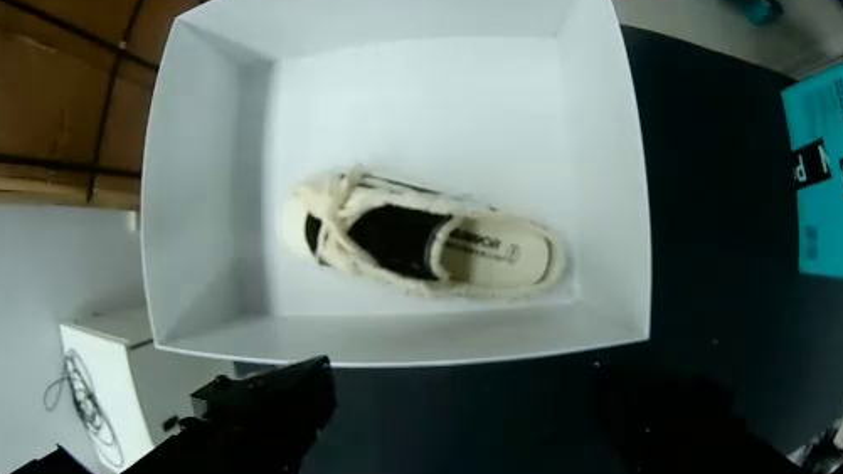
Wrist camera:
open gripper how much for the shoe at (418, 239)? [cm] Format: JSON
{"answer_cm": 8.1}

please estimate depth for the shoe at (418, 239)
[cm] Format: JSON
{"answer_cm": 27.5}

